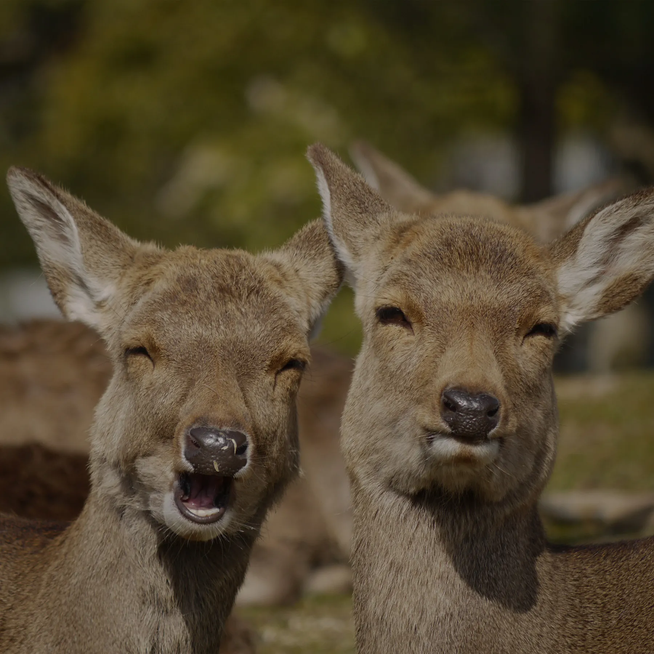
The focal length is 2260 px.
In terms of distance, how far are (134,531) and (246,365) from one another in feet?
2.79

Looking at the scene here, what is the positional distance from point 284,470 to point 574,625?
4.86ft

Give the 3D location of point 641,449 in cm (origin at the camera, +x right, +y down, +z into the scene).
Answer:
(297, 116, 2136)

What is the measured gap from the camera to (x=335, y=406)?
741 inches

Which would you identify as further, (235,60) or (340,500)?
(235,60)

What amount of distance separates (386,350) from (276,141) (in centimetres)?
3012

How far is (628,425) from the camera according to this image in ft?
75.2

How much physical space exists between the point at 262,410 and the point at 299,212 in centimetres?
2926

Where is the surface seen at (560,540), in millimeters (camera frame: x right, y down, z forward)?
(1785, 1635, 17297)

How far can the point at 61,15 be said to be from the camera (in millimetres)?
69000

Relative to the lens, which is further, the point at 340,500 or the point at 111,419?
the point at 340,500

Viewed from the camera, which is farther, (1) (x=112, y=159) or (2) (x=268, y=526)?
(1) (x=112, y=159)

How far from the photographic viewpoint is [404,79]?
3684cm

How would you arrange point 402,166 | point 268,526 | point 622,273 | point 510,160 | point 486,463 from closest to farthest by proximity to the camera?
1. point 486,463
2. point 622,273
3. point 268,526
4. point 402,166
5. point 510,160

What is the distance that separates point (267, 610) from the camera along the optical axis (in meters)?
16.0

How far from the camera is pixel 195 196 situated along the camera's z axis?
1676 inches

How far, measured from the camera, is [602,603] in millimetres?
9695

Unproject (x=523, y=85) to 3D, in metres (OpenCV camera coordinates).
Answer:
(3.20, -3.94, 36.87)

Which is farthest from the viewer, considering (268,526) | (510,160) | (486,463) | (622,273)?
(510,160)

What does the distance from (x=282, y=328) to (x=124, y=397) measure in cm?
79

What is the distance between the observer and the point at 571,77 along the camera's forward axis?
36.9 metres

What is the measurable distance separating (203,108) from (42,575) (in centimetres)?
3466

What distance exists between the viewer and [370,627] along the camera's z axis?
30.9 ft
